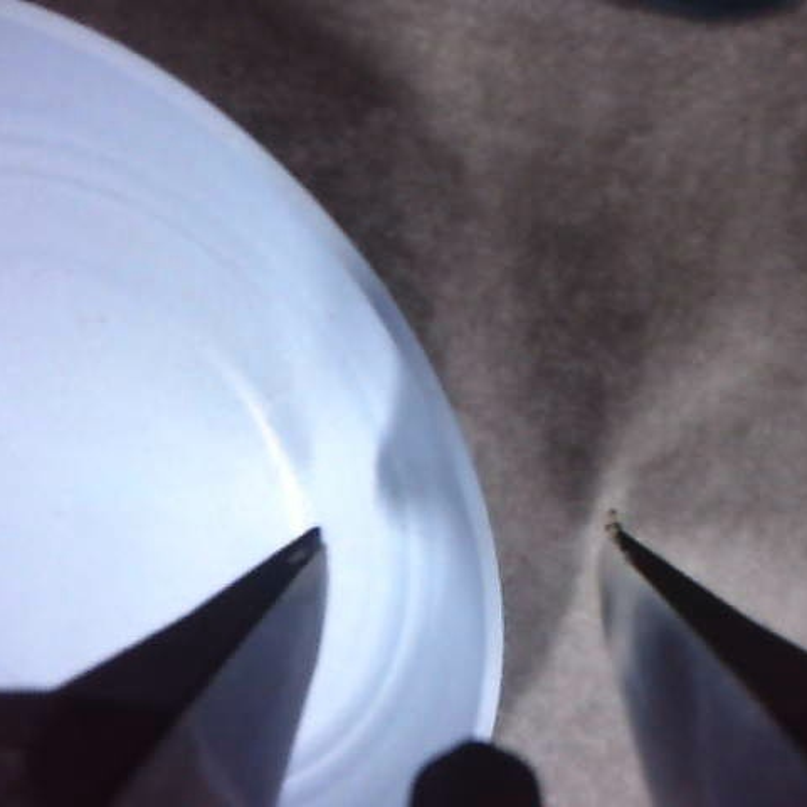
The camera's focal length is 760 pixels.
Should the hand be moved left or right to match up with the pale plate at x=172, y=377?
Left
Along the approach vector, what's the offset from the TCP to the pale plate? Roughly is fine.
About 4 centimetres
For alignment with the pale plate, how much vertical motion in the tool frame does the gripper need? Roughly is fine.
Up: 2 centimetres
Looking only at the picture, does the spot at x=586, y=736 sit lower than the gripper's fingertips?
Yes
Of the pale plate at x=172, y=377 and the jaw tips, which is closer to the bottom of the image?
The jaw tips
